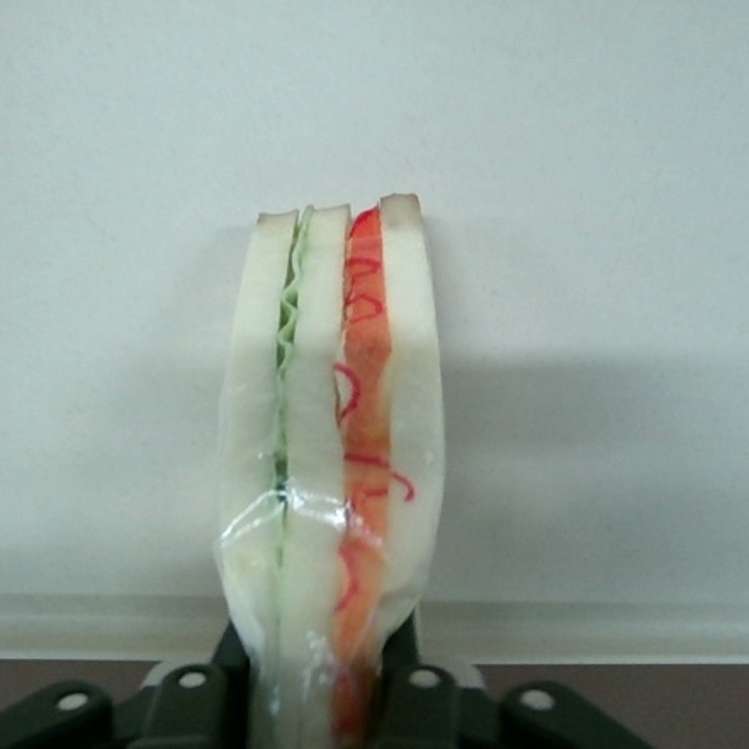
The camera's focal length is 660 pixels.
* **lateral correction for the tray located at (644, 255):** right
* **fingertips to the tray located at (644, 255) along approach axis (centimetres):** 4.6
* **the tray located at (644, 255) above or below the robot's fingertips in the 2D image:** above
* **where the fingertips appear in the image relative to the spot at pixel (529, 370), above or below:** below
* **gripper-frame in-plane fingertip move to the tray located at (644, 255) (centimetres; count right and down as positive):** 9.1, -9.3
